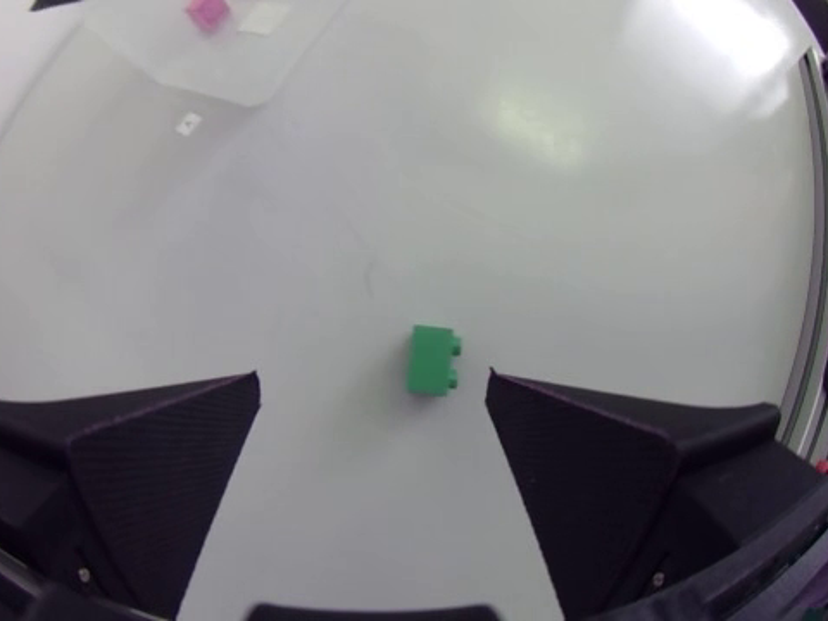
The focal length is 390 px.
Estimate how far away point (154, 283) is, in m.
0.242
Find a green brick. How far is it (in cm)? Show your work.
Location: (433, 361)
Edge pixels: (431, 395), (437, 326)
Apparent size = √((437 − 431)² + (395 − 326)²) = 69 px
Actual size ≈ 3.2 cm
Depth = focal length × actual size ÷ apparent size = 390 × 3.2 ÷ 69 = 18.1 cm
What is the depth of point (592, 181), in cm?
21.1
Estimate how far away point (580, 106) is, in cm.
22.2
